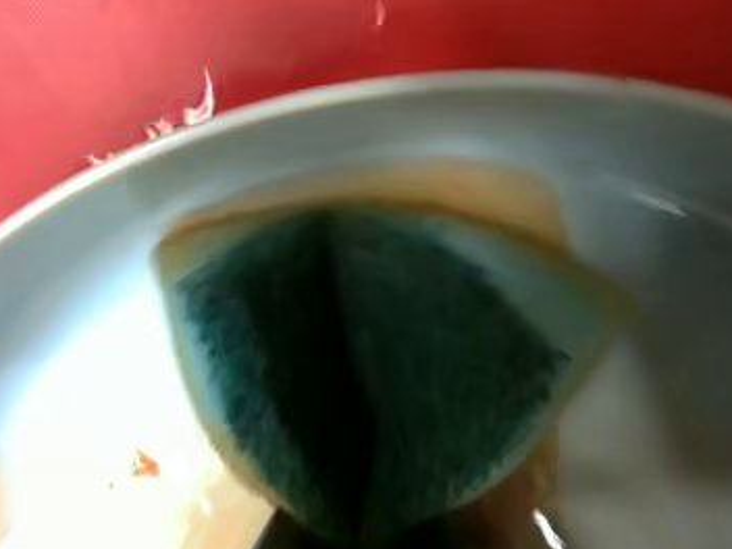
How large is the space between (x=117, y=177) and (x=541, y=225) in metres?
0.056

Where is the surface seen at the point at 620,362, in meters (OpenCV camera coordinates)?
(0.035, 0.012, 0.092)

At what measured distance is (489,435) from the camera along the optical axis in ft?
0.269

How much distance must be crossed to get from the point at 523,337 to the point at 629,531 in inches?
1.60

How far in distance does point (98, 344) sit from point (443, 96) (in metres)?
0.057

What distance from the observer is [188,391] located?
9.2 cm

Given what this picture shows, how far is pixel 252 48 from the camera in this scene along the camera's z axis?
84 millimetres

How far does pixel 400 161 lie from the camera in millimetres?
83

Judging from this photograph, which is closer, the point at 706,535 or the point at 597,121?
the point at 597,121

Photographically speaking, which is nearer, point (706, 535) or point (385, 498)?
point (385, 498)

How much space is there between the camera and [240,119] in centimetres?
8.7

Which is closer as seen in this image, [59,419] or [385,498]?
[385,498]

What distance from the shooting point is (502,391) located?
83 mm

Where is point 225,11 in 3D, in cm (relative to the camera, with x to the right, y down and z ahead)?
(-1.7, -3.3, 8.3)

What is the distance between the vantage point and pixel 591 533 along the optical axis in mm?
102

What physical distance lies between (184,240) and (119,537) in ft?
0.155

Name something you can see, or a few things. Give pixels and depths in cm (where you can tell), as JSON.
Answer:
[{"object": "brown sauce film", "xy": [215, 535]}, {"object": "sponge", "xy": [360, 371], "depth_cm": 7.9}]

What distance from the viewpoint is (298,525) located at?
0.076 metres
